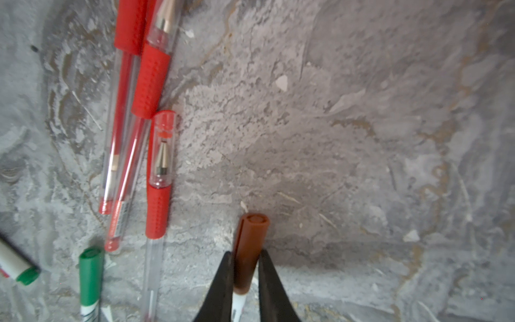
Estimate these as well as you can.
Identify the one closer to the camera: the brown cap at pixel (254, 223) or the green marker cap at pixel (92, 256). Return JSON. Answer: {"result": "brown cap"}
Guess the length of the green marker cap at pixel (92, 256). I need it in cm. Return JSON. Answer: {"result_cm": 4.2}
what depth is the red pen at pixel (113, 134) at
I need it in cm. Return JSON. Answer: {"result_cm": 9.2}
